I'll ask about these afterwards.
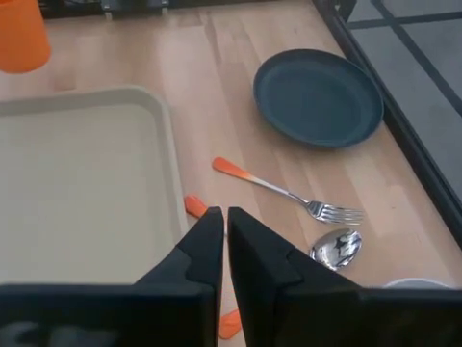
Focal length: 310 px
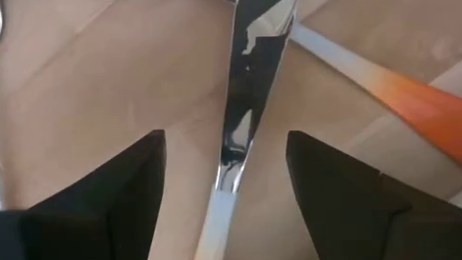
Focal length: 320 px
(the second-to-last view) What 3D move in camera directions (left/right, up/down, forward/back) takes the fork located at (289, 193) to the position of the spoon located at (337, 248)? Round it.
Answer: 4 cm right, 6 cm down and 5 cm back
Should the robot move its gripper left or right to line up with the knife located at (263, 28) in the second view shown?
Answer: Right
